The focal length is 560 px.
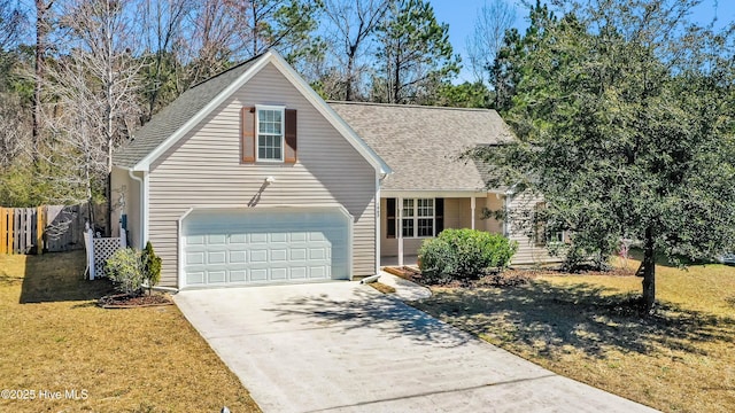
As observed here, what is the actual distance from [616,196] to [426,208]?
35.1ft

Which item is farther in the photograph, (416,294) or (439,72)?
(439,72)

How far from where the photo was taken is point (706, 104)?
452 inches

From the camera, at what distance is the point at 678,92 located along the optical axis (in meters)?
12.1

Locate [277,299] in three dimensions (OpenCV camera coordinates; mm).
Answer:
(-2241, 2326, 13977)

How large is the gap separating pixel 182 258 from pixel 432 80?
25.1 metres

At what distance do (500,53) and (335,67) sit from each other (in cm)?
1070

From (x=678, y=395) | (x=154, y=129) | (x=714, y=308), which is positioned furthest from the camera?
(x=154, y=129)

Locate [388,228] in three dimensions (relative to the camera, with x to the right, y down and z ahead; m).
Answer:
(0.79, 0.83, 20.89)

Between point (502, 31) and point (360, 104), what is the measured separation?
22.5 meters

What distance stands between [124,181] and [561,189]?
41.6 ft

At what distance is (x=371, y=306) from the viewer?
13.5 m

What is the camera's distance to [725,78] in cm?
1195

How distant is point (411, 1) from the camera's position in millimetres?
33875

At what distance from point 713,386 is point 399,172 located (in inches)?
496

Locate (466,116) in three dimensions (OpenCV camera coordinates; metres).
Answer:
(4.31, -3.91, 24.39)

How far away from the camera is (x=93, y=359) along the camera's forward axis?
909 cm

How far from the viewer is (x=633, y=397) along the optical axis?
8.06 m

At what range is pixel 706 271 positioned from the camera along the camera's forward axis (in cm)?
1938

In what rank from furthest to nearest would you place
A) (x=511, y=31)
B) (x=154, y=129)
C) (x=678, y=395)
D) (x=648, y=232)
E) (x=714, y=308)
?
(x=511, y=31)
(x=154, y=129)
(x=714, y=308)
(x=648, y=232)
(x=678, y=395)

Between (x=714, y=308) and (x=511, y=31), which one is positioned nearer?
(x=714, y=308)

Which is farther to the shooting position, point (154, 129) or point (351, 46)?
point (351, 46)

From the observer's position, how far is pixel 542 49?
12.9 meters
